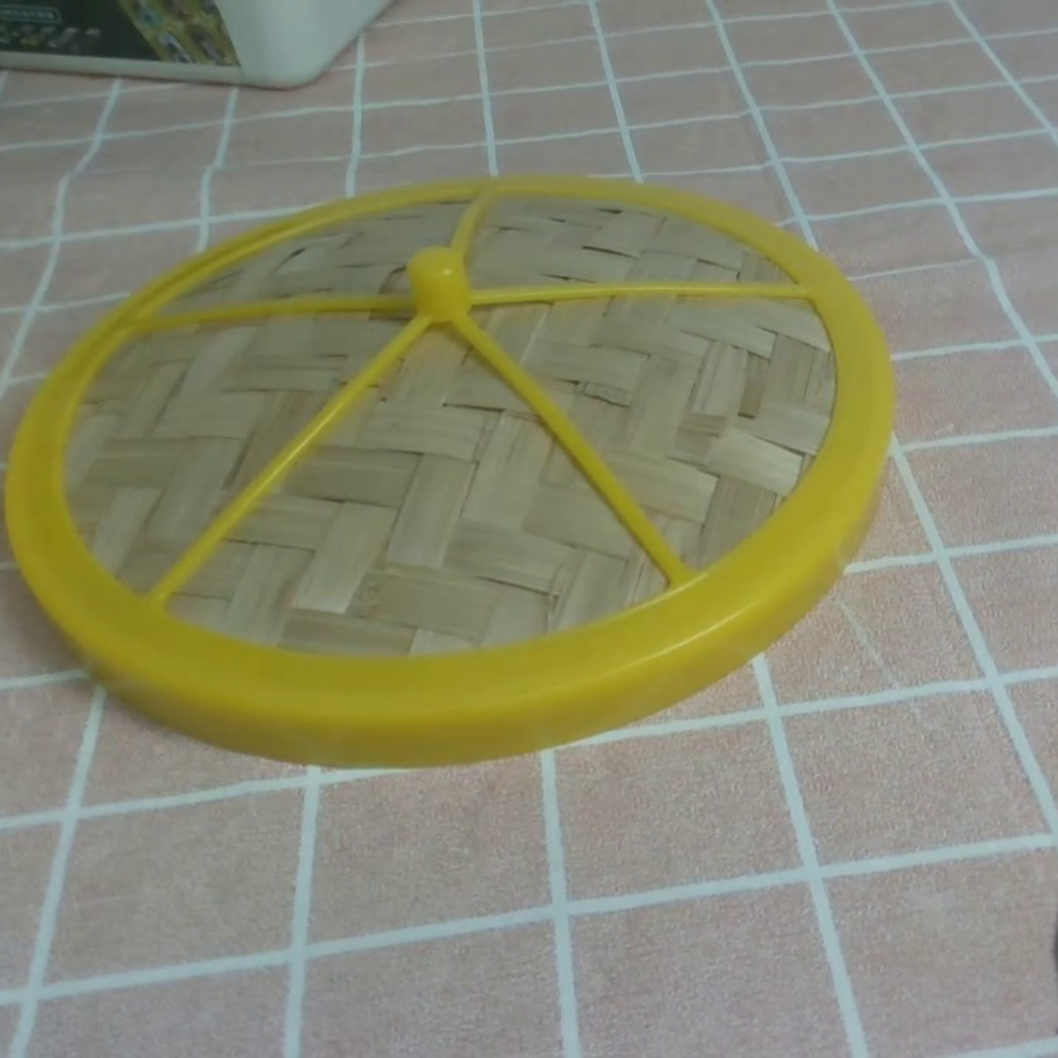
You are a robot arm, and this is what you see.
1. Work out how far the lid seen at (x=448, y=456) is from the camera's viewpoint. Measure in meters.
0.318 meters.
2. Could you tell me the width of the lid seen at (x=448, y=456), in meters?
0.213 meters.
